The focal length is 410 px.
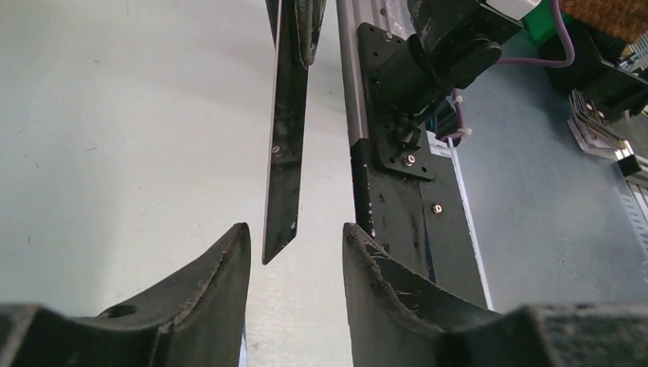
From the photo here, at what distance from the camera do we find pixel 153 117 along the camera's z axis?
0.970ft

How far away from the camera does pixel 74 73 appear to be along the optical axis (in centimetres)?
27.9

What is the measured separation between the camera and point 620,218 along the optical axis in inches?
23.36

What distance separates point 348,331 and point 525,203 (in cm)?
30.0

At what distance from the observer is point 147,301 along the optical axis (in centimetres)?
7.7

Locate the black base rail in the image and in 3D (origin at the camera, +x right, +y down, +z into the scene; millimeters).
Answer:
(398, 210), at (67, 24, 379)

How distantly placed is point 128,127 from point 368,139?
21.6cm

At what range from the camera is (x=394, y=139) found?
0.406 meters

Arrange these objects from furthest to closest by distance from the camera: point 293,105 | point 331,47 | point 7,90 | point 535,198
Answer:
point 535,198 → point 331,47 → point 7,90 → point 293,105

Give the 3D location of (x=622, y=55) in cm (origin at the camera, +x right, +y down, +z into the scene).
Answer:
(49.8, -21.4, 70.5)

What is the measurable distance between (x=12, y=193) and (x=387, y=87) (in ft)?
1.069

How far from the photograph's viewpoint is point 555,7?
344 mm

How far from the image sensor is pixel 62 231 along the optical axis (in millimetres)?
232

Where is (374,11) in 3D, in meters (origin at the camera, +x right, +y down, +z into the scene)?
(0.063, -0.217, 0.516)

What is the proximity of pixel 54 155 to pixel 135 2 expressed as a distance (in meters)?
0.162

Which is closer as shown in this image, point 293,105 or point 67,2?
point 293,105

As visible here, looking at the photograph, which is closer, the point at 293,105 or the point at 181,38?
the point at 293,105

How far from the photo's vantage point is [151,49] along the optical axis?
1.056 ft
